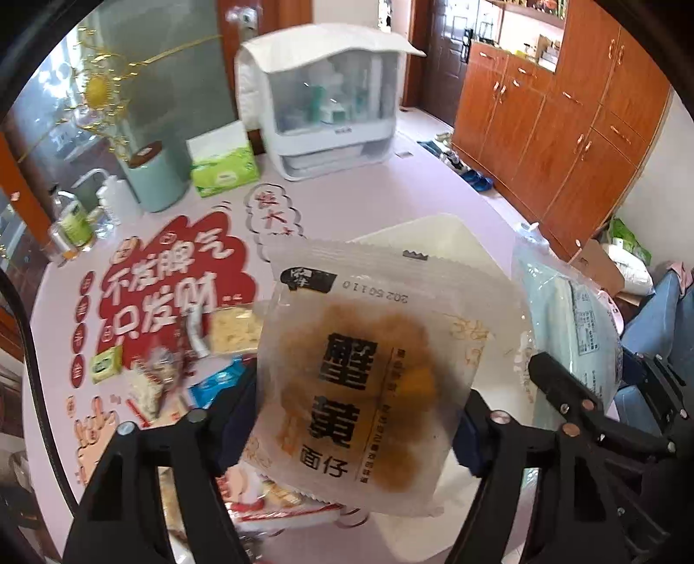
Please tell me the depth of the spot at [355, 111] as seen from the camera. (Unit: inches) 15.8 inches.
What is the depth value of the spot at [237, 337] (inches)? 11.6 inches.
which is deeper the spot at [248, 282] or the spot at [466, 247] The spot at [248, 282].
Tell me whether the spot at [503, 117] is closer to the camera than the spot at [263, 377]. No.
